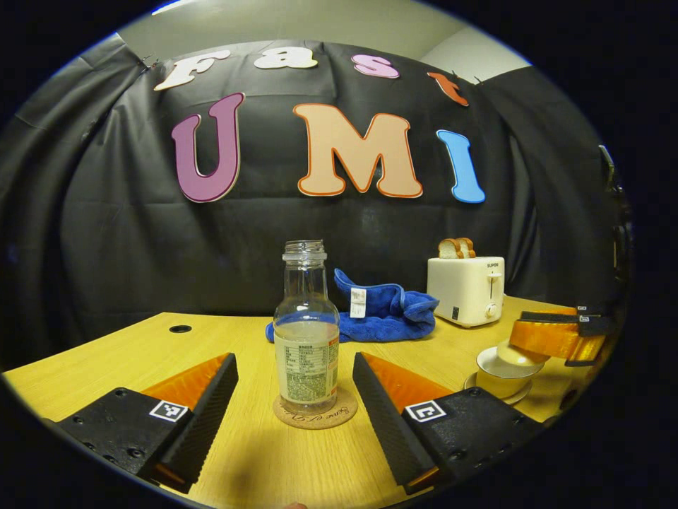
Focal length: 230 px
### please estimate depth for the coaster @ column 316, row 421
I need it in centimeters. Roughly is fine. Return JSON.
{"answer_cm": 15}

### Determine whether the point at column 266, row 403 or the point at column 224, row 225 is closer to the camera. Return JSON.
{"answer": "point at column 266, row 403"}

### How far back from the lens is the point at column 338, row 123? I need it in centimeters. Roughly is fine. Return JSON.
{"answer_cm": 51}

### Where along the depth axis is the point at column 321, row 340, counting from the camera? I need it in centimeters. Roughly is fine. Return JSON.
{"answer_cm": 16}

